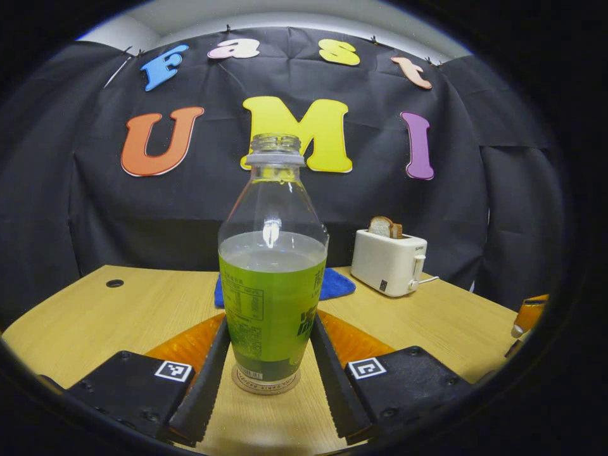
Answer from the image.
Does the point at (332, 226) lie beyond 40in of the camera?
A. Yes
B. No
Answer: B
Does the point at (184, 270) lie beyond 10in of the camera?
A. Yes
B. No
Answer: A
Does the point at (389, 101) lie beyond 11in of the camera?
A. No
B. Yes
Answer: B
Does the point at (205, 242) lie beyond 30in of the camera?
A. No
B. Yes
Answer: A
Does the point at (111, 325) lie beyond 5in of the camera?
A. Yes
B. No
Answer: A
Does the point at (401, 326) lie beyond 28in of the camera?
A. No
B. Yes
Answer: A
